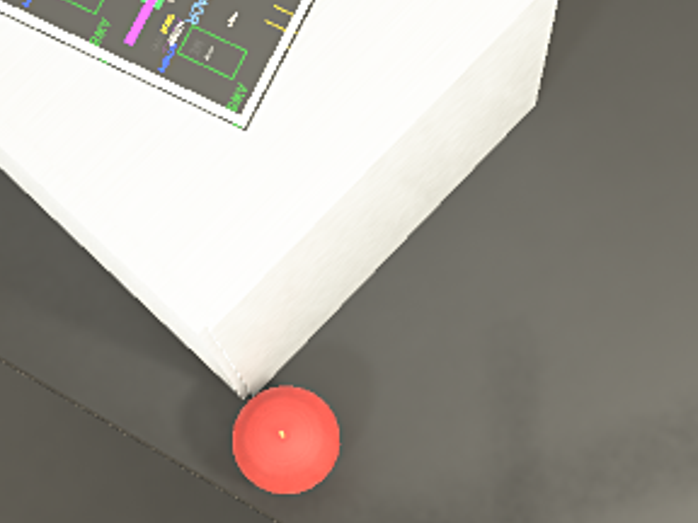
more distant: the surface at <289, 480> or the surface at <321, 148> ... the surface at <289, 480>
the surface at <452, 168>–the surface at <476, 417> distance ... 16 cm
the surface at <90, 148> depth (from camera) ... 104 cm
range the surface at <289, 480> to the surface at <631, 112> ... 33 cm
